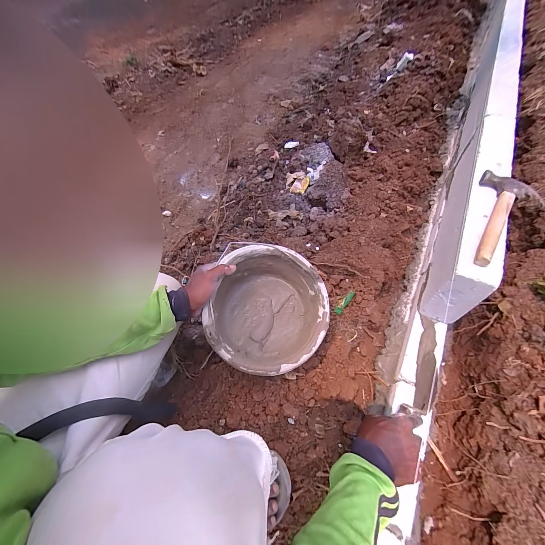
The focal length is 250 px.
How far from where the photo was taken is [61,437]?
324 millimetres

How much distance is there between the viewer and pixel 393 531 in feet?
1.454

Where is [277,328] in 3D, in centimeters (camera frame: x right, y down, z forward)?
(1.1, 12.3, 55.9)

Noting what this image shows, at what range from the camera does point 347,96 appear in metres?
1.389

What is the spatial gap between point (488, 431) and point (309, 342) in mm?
374

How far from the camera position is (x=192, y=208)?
119.3 cm

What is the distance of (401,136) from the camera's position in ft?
3.529

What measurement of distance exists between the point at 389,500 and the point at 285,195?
0.895m

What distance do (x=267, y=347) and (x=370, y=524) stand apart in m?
0.299

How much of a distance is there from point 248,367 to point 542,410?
1.697 ft

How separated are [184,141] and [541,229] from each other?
5.283 ft

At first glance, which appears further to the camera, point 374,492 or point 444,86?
point 444,86

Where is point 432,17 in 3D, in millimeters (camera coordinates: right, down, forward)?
(1155, -1850, 1834)

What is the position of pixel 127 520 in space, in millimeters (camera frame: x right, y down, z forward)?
(-75, 129, 132)

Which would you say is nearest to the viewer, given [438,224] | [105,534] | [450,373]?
[105,534]

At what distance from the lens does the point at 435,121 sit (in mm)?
1175

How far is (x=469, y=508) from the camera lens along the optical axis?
46.2 centimetres

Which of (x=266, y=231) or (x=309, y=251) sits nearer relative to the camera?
(x=309, y=251)

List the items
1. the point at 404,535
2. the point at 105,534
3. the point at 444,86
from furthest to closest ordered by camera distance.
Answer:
the point at 444,86 → the point at 404,535 → the point at 105,534

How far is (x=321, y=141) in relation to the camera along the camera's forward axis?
1103 millimetres

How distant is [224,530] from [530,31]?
2313mm

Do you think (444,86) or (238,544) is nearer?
(238,544)

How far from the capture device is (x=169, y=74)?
7.213ft
